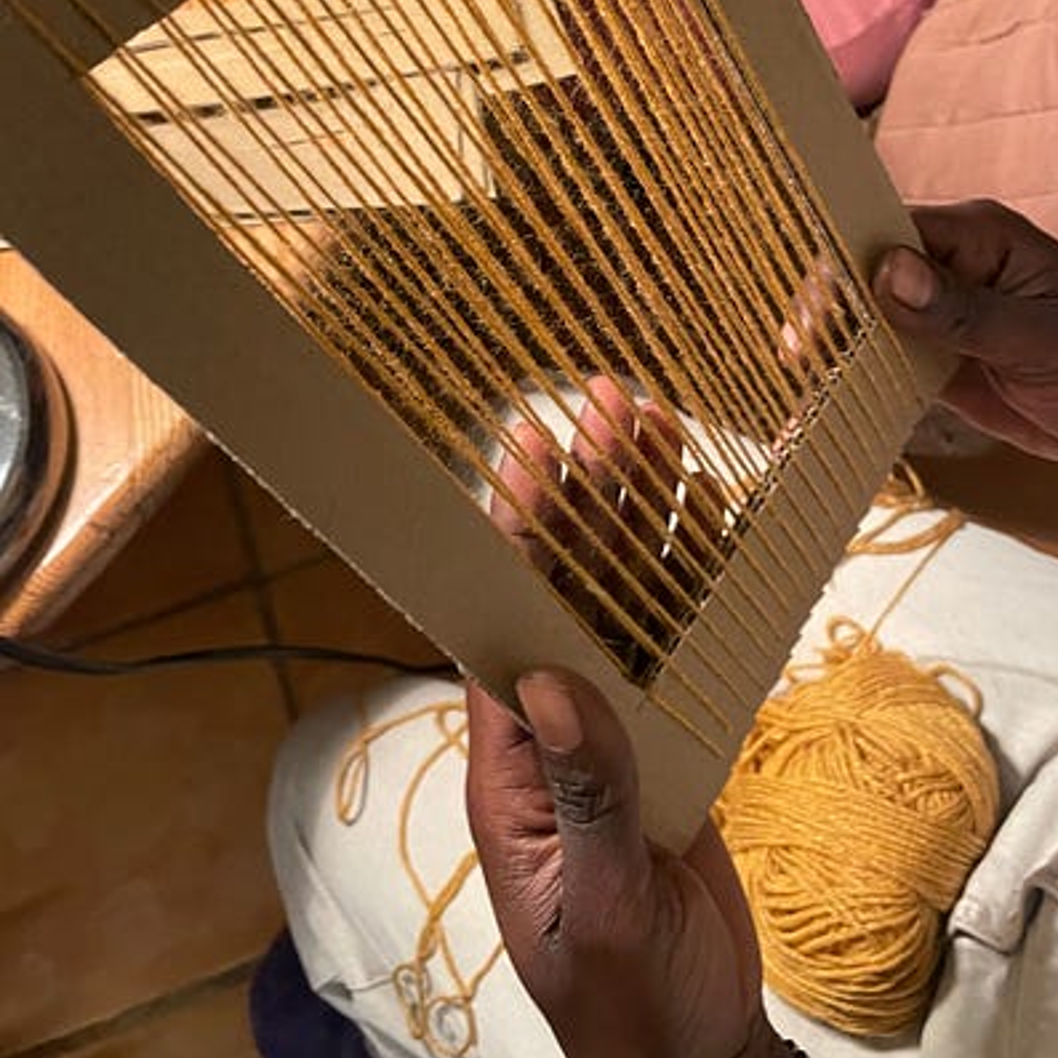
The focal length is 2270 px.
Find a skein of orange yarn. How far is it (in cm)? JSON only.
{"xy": [856, 830], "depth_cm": 76.8}
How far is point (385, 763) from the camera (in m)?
0.828
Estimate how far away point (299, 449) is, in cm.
53.8
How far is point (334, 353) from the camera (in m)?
0.542
